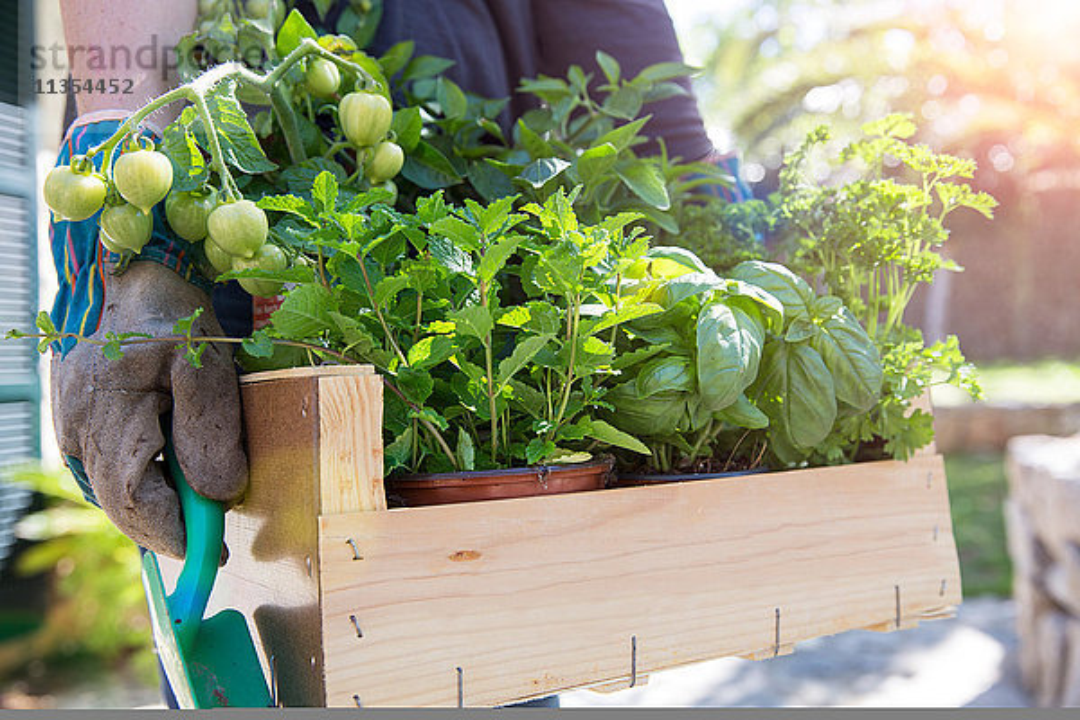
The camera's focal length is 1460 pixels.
How long do you think the wooden crate near column 551, row 567 is? (in inches) Answer: 17.2 inches
So how far is the gardening glove near column 141, row 402 from the wooden crate near column 551, row 567? (in inches) Answer: 9.7 inches
Next: overall length of the leafy green plant near column 463, row 321. (in inches) Answer: 9.9 inches
